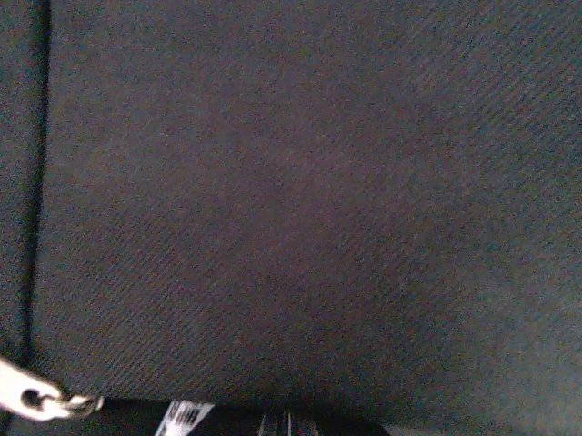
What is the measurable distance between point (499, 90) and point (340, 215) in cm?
4.7

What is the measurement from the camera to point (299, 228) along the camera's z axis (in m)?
0.073

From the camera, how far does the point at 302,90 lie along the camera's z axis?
0.077 m

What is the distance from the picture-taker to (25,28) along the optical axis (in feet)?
0.242

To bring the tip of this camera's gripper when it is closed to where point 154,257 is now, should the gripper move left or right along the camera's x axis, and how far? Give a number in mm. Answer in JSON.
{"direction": "left", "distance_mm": 27}

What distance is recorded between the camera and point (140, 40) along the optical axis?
2.97 inches

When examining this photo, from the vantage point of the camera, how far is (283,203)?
0.241ft

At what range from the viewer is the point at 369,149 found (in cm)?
7.6

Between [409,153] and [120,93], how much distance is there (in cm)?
6.3

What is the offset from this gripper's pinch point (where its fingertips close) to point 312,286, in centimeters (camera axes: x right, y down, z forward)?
(0.4, -2.1, -2.3)

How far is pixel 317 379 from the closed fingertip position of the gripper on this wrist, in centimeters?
2.7

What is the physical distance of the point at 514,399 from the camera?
0.075 meters

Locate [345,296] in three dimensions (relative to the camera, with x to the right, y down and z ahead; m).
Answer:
(0.012, 0.016, 0.073)

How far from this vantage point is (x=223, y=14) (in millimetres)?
75

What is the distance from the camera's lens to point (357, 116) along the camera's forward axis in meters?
0.077

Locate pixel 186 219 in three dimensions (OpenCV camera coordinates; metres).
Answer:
(-0.020, 0.000, 0.072)

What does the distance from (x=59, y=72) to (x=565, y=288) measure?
0.118 metres

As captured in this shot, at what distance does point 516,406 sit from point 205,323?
0.068 m

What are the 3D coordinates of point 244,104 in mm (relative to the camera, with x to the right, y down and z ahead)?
(-9, -25, 76)

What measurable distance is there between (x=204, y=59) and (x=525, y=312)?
8.8 cm

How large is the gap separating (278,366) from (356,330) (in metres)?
0.017
